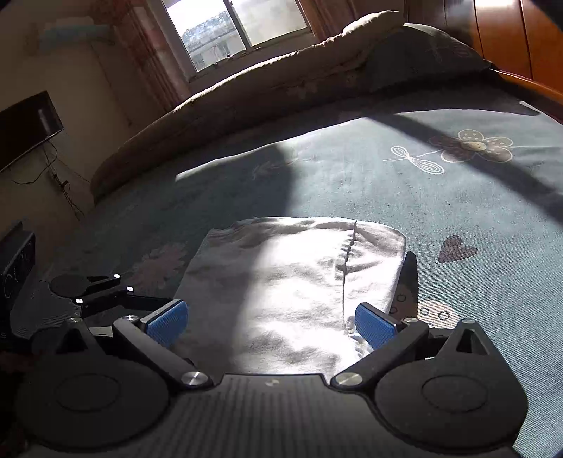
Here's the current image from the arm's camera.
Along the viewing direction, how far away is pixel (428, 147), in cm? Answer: 36.6 centimeters
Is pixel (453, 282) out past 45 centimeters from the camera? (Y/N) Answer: N
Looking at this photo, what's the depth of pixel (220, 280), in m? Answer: 0.293 meters
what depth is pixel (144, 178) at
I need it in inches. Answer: 42.4 inches
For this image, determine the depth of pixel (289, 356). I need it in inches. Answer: 7.4 inches
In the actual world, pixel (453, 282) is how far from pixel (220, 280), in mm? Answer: 241 millimeters
